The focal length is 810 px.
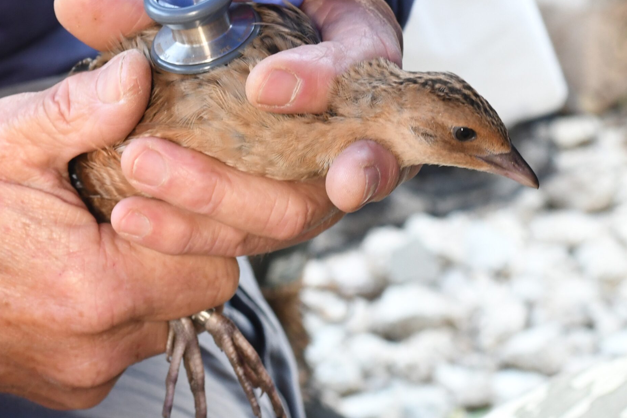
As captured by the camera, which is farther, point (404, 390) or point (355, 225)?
point (355, 225)

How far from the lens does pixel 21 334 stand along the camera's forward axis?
5.98 feet

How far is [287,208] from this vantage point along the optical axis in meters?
1.73

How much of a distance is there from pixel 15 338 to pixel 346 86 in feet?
3.04

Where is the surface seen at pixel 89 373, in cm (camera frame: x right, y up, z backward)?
(-50, -36, -181)

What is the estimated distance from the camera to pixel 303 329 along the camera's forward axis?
3.60 meters

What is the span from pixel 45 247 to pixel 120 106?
1.27 feet

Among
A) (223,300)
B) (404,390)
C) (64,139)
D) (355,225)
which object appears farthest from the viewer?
(355,225)

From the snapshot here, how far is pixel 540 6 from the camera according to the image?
15.5ft

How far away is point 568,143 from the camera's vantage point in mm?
4675

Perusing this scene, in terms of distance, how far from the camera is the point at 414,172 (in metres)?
2.11

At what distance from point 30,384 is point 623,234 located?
319 cm

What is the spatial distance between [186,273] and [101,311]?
21cm

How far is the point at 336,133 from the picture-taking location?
173cm

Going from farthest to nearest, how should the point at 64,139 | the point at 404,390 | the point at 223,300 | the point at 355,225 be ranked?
the point at 355,225
the point at 404,390
the point at 223,300
the point at 64,139

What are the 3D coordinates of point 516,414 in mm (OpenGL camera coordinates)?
(541, -546, -2156)

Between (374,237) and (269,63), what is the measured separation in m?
2.81

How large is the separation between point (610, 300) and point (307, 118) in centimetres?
267

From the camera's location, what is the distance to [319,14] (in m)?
2.02

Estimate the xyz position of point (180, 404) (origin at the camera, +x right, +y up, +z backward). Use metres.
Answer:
(-0.34, -0.50, -2.08)

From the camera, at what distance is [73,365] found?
1.83 metres

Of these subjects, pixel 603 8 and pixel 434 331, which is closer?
pixel 434 331

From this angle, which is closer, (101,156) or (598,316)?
(101,156)
